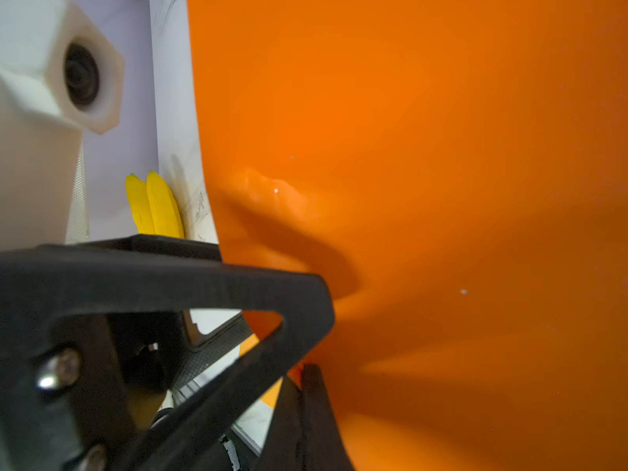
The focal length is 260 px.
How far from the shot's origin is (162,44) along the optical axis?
0.458 meters

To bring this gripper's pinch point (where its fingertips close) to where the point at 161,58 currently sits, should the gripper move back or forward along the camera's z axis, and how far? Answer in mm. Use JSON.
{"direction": "forward", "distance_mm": 371}

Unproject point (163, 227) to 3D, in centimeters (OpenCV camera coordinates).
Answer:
(-23.4, -1.2, 39.8)

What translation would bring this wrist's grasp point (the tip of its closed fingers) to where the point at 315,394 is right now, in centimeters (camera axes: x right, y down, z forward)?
(0.7, -0.5, -1.7)

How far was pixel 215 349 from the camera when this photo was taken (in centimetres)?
11.8

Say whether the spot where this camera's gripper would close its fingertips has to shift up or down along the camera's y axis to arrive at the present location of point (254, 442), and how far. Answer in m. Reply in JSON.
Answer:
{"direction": "down", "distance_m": 0.220}

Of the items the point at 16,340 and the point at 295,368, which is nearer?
the point at 16,340

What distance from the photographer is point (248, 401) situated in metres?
0.070

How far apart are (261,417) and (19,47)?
1.313 ft

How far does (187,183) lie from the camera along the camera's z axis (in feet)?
1.421

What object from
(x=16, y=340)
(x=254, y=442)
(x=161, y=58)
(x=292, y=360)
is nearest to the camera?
(x=16, y=340)

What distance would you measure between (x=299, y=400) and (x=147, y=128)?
0.614 meters

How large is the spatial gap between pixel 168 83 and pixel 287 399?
0.545 metres

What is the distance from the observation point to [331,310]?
0.081 metres

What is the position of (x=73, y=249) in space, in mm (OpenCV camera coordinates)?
(-57, 3, 59)

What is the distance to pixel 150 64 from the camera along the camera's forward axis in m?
0.518

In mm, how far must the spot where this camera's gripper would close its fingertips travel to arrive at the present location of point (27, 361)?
72

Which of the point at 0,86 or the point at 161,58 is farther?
the point at 161,58

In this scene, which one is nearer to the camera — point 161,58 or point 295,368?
point 295,368

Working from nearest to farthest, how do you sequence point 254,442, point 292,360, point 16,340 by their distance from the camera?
point 16,340 < point 292,360 < point 254,442

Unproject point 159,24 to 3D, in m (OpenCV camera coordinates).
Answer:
(-0.284, -0.363, 0.460)

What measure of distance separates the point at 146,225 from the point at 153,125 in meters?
0.246

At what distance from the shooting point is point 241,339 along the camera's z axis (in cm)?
12.1

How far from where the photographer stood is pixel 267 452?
0.061 m

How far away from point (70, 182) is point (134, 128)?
0.559 meters

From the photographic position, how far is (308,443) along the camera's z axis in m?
0.064
